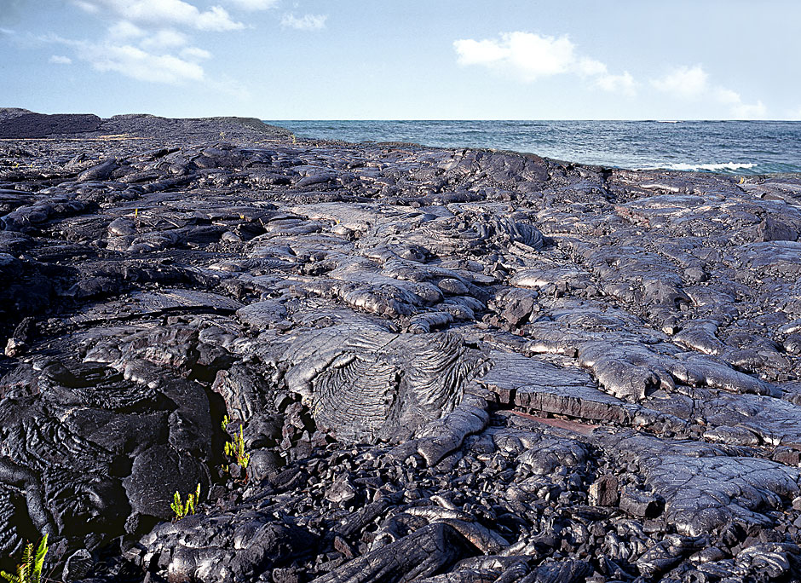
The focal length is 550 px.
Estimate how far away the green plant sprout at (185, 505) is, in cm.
402.0
